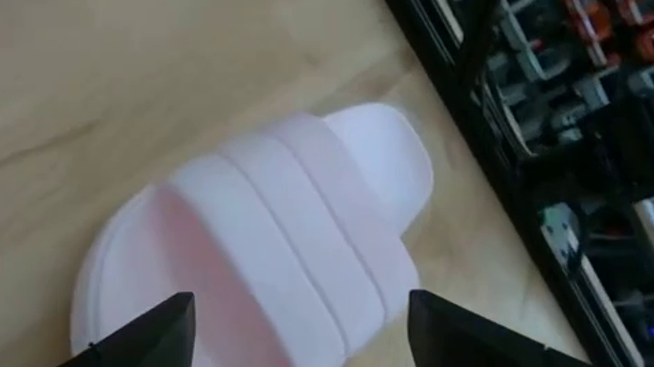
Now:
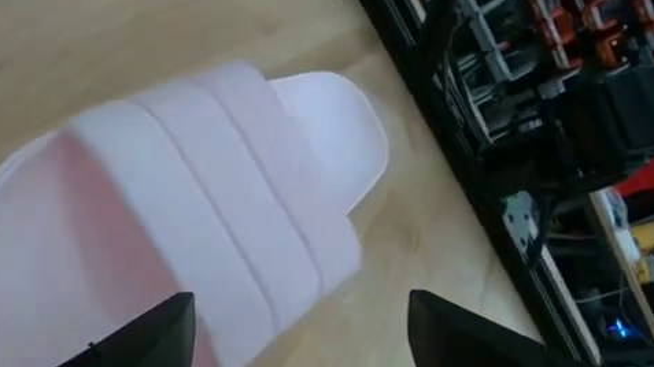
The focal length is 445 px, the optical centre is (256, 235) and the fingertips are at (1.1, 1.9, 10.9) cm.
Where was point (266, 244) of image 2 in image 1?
[337, 278]
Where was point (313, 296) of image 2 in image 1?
[379, 320]
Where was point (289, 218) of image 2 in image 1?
[355, 253]
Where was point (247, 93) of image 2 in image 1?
[314, 140]
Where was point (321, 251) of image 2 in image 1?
[382, 277]
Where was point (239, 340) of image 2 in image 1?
[316, 364]
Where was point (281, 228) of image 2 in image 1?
[349, 262]
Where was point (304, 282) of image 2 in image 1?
[370, 309]
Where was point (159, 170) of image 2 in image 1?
[247, 217]
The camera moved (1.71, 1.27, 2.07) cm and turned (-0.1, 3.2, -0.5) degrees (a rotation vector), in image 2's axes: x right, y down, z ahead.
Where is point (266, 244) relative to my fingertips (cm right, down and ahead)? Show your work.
Match in image 1: (337, 278)
Lens distortion: small
Corrected for the turn = (337, 278) rotated by (0.1, -3.2, 0.5) degrees = (311, 277)
Disparity in x = 311 - 266 = 45 px
Pixels from centre = 311 - 256 = 55 px
Depth = (focal length · move right - pixels from centre · move ahead) / disparity = (445 · 1.71 - 55 · 2.07) / 45 = (760.95 - 113.85) / 45 = 647.1 / 45 = 14.4 cm
Right of the camera = (x - centre x) · depth / focal length = (266 - 256) · 14.4 / 445 = 0.3 cm
Down from the camera = (y - centre y) · depth / focal length = (244 - 235) · 14.4 / 445 = 0.3 cm
From the fingertips = (right, down, depth) - fingertips = (0.3, 0.3, 14.4) - (1.1, 1.9, 10.9) = (-0.8, -1.6, 3.5) cm
If I closed now, would that point be between the fingertips? no
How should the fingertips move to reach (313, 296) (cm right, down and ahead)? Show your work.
Match in image 1: (379, 320)
Lens distortion: small
Corrected for the turn = (379, 320) rotated by (0.1, -3.2, 0.5) degrees = (352, 319)
Disparity in x = 352 - 313 = 39 px
Pixels from centre = 352 - 256 = 96 px
Depth = (focal length · move right - pixels from centre · move ahead) / disparity = (445 · 1.71 - 96 · 2.07) / 39 = (760.95 - 198.72) / 39 = 562.23 / 39 = 14.4 cm
Right of the camera = (x - centre x) · depth / focal length = (313 - 256) · 14.4 / 445 = 1.8 cm
Down from the camera = (y - centre y) · depth / focal length = (296 - 235) · 14.4 / 445 = 2.0 cm
From the fingertips = (right, down, depth) - fingertips = (1.8, 2.0, 14.4) - (1.1, 1.9, 10.9) = (0.7, 0.1, 3.5) cm
If I closed now, would that point be between the fingertips? no
